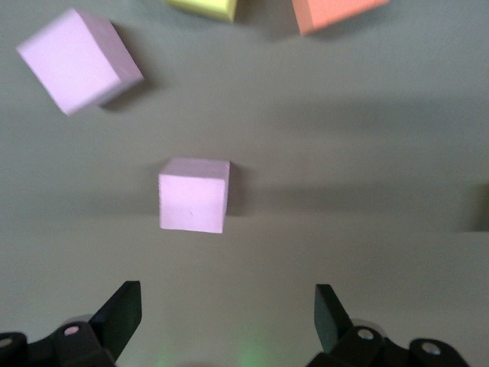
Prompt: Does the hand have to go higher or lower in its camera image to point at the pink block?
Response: up

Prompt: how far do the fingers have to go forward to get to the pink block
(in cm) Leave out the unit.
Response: 12.4

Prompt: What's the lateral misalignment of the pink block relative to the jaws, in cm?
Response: left by 4.0

